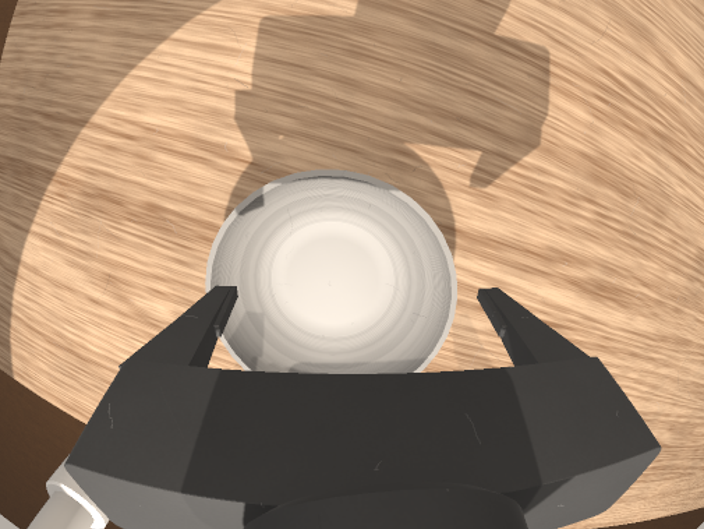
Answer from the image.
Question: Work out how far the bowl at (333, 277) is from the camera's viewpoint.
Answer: It's 20.9 cm away.

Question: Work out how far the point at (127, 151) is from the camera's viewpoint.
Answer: It's 19.2 cm away.

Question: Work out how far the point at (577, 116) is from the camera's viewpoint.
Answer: It's 18.1 cm away.

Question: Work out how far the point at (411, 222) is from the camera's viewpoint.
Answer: It's 18.2 cm away.

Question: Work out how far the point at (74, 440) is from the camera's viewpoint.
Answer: It's 151.0 cm away.

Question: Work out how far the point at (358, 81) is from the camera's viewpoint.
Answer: It's 18.0 cm away.

